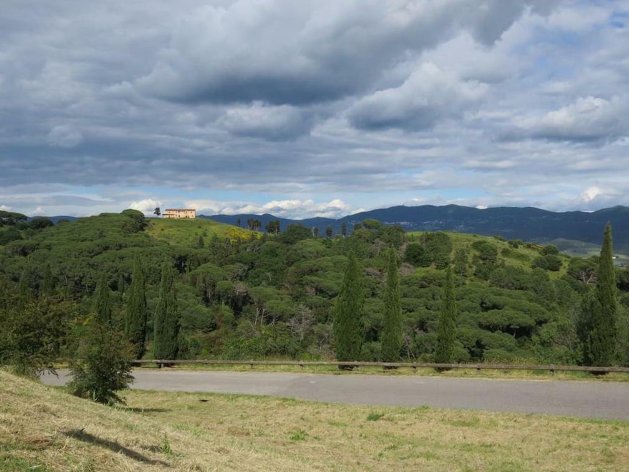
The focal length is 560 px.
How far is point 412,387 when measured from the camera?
2069 centimetres

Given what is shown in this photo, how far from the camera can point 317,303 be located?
76.2 m

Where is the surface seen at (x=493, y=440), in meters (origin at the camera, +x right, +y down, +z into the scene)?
(4.40, 5.03, 13.81)

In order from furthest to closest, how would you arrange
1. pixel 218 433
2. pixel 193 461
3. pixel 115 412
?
pixel 218 433, pixel 115 412, pixel 193 461

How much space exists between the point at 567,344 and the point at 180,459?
41.0m

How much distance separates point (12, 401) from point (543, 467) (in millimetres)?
10282

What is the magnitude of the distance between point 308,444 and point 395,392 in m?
6.73

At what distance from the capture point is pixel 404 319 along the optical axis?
203 feet

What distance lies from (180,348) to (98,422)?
40809 mm

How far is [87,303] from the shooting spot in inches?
3081

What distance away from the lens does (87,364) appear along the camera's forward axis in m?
14.7

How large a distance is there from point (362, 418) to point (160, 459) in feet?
33.3

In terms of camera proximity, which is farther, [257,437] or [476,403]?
[476,403]

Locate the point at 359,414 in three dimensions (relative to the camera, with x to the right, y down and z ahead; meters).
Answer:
(1.35, 5.37, 16.71)

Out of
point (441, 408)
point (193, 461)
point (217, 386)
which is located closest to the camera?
point (193, 461)

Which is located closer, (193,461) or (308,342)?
(193,461)

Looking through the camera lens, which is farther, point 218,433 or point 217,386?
point 217,386

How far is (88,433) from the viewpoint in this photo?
711 cm

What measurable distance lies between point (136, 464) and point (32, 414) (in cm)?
182

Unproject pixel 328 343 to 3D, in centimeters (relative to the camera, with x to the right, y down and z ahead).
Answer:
(142, 1107, 5707)

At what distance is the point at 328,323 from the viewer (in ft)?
226

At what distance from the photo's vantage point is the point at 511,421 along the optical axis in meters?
14.9

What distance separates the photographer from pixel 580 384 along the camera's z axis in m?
19.8
